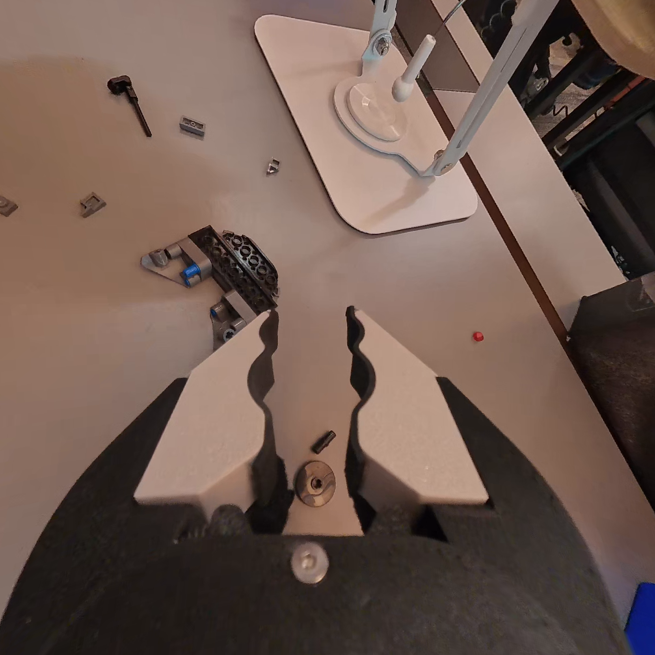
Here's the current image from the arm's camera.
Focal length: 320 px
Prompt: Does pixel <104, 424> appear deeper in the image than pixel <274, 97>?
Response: No

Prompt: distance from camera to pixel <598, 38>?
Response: About 14.1 cm

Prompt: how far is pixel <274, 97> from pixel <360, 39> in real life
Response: About 14.8 cm

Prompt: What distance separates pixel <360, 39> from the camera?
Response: About 34.1 cm

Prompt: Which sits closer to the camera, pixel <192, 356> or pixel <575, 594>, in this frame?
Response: Pixel <575, 594>

